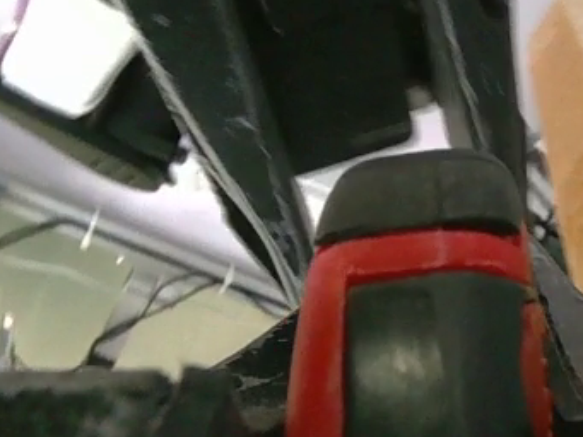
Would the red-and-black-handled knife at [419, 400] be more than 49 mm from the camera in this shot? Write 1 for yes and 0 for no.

1

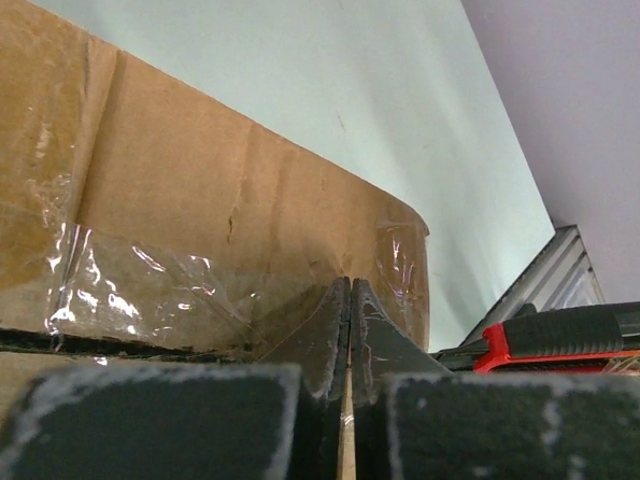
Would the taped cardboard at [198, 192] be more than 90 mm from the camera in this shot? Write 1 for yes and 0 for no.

1

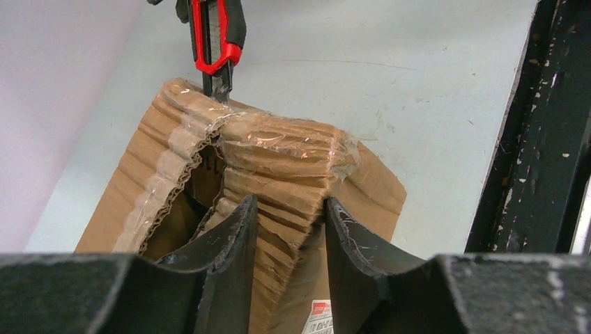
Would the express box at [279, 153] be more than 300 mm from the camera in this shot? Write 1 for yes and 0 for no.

0

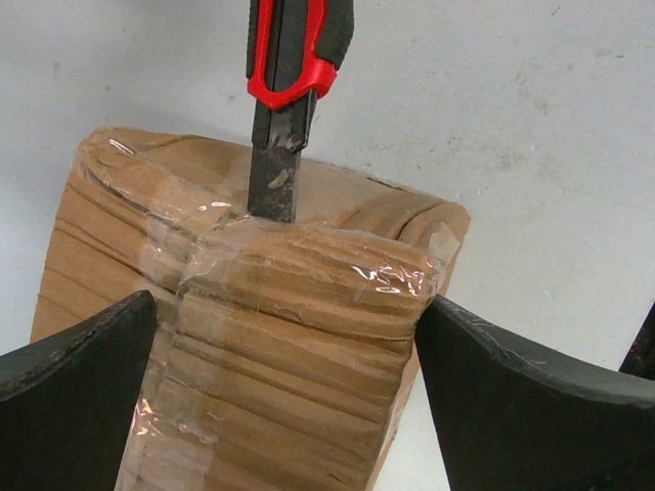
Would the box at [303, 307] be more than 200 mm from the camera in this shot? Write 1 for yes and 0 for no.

0

